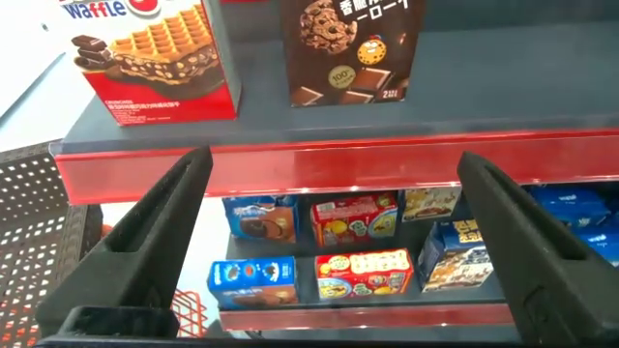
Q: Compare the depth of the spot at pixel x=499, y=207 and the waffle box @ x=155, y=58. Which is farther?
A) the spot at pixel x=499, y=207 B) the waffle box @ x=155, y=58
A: B
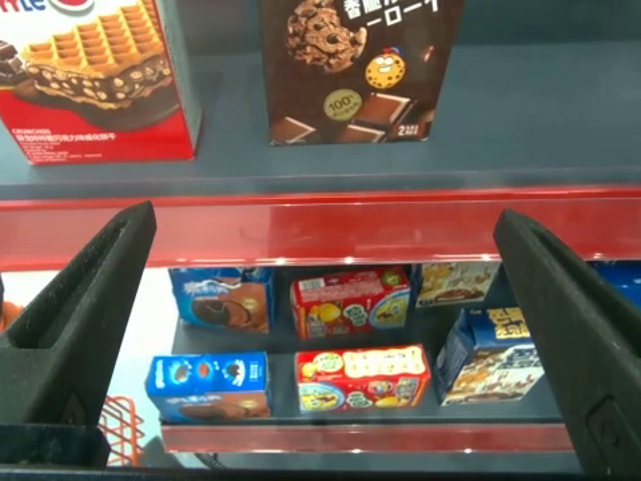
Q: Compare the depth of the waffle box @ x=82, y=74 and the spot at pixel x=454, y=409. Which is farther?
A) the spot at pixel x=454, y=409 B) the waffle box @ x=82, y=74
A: A
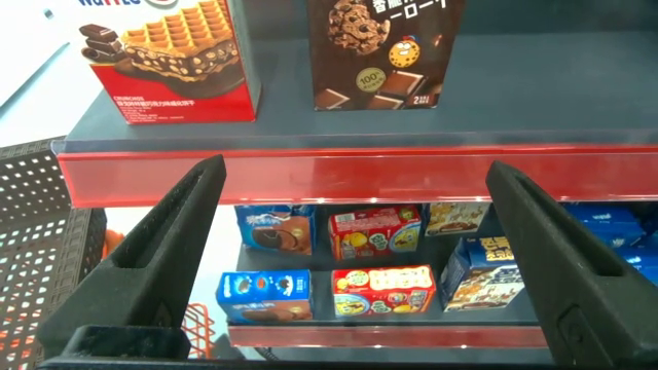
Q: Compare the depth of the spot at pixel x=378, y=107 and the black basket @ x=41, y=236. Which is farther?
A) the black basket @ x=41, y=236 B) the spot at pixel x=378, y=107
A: A
